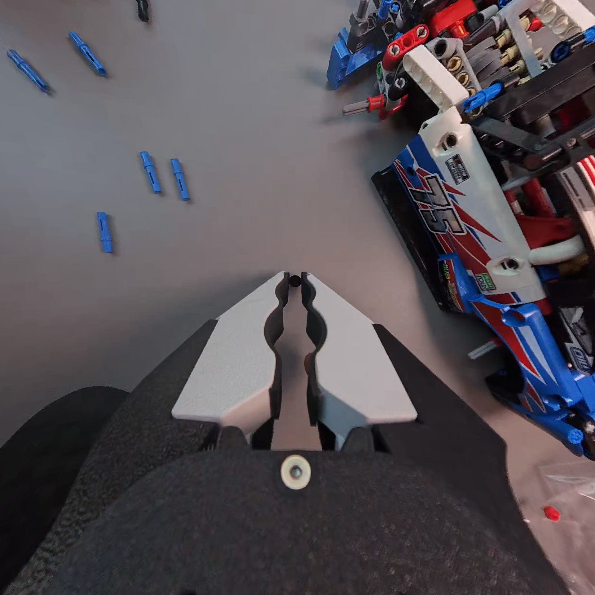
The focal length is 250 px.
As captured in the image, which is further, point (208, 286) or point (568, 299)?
point (208, 286)

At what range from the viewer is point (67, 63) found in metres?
0.145

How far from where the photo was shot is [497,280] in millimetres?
124

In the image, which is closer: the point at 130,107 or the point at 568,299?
the point at 568,299

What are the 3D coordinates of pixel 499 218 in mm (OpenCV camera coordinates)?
(92, -36, 113)

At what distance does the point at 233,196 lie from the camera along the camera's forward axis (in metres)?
0.154

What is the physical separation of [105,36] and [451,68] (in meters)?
0.192

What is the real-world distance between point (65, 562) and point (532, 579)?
0.075 metres

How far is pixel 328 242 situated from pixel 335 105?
3.25 inches

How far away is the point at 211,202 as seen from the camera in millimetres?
154

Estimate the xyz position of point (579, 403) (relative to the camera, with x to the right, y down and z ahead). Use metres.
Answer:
(0.141, 0.053, 0.125)

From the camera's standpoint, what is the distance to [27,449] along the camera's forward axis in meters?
0.142

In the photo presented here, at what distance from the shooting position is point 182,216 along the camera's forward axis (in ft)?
0.506

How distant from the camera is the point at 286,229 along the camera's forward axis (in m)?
0.157

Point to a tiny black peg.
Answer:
(294, 281)

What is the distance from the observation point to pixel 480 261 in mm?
127

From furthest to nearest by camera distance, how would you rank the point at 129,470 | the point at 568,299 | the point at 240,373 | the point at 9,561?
the point at 9,561 → the point at 568,299 → the point at 240,373 → the point at 129,470

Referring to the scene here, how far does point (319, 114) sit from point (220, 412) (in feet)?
0.557
